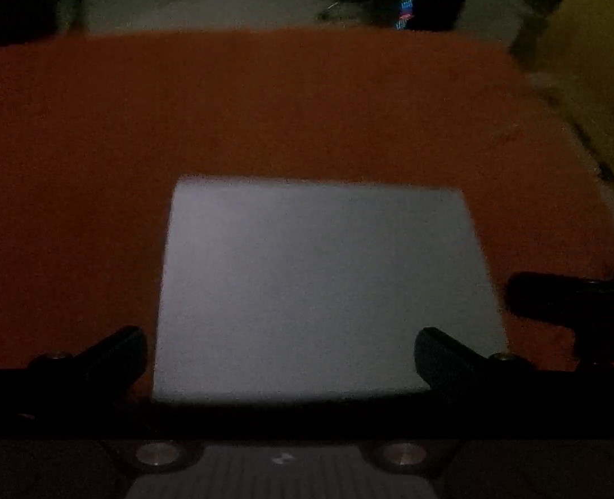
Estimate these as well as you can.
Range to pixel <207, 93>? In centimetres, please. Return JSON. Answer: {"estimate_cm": 82.9}
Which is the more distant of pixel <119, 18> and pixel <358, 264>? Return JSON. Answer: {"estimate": "pixel <119, 18>"}
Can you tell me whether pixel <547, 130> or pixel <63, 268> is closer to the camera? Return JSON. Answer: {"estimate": "pixel <63, 268>"}
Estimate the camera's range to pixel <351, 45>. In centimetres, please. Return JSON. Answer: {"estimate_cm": 101.8}
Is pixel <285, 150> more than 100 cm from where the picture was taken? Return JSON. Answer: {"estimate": false}
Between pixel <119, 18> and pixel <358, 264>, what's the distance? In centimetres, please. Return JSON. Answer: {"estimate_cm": 221.7}
